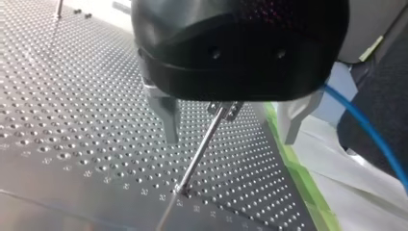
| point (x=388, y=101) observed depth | 82.2 cm |
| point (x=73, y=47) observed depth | 56.9 cm |
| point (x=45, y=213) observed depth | 23.8 cm |
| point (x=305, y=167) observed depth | 55.2 cm |
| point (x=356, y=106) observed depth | 90.6 cm |
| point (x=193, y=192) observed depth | 34.2 cm |
